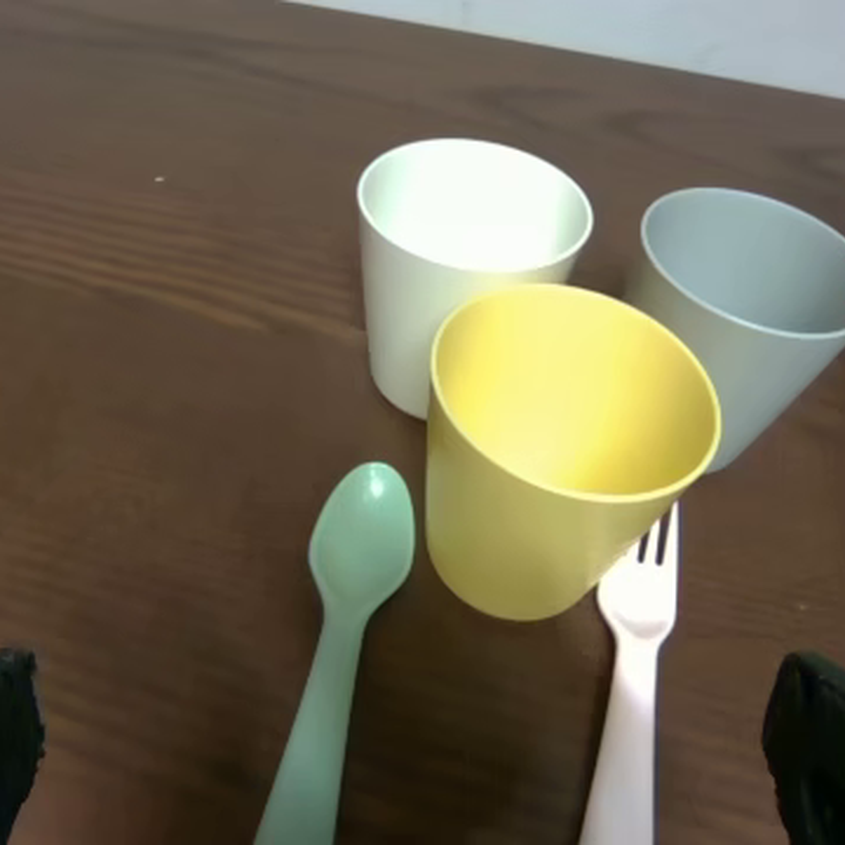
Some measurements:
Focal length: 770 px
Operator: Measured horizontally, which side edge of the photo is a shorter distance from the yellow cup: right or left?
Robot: right
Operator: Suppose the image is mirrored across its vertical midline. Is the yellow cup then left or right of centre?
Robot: left
